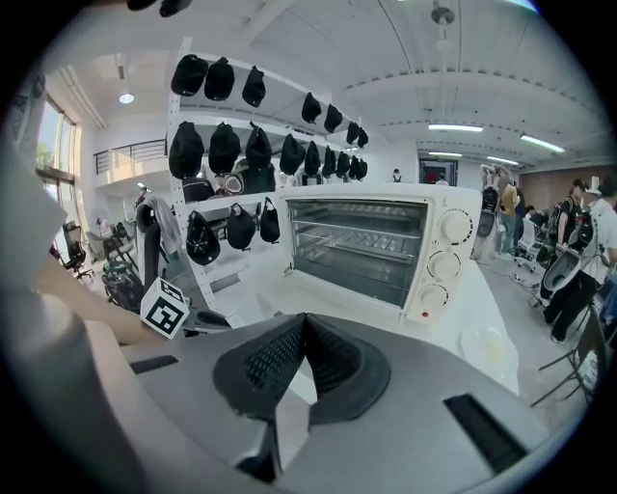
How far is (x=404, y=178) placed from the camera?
4.11 m

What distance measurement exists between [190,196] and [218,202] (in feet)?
3.89

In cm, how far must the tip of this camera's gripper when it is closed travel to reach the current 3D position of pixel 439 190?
25.0

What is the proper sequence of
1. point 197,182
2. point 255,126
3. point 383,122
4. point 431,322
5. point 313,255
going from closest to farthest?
point 431,322
point 313,255
point 255,126
point 197,182
point 383,122

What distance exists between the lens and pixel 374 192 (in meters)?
0.23

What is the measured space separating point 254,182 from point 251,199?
7.15 inches

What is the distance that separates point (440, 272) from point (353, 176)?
1.70m

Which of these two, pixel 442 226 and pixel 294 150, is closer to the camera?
pixel 442 226

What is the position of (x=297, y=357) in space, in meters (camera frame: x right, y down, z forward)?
(-0.008, 0.083, 0.091)

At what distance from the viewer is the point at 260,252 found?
916 mm

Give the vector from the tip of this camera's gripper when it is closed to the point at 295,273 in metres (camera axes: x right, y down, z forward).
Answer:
(-0.032, 0.041, 0.353)

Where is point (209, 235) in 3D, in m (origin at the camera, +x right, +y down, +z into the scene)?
(-0.478, -0.039, 0.634)

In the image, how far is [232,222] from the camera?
680 mm

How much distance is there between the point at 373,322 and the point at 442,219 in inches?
9.24

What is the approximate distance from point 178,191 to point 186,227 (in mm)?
167

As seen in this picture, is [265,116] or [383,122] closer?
[265,116]

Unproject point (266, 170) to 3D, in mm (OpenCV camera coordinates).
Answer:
(-290, -519, 946)

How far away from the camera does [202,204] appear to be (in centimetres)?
60.3

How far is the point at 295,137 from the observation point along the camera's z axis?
2.980 feet

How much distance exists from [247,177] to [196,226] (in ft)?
1.51

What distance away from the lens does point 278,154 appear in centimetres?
138.8

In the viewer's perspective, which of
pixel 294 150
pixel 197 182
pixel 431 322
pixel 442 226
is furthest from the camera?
pixel 197 182

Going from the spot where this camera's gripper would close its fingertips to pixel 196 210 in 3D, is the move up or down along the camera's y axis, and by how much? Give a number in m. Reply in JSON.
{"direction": "up", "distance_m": 0.209}

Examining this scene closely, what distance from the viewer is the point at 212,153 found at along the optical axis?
0.55 meters

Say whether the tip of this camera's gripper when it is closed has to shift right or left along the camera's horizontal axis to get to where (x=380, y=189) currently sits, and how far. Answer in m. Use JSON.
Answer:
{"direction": "right", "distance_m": 0.130}

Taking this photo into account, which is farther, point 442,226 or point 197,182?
point 197,182

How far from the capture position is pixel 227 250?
925 mm
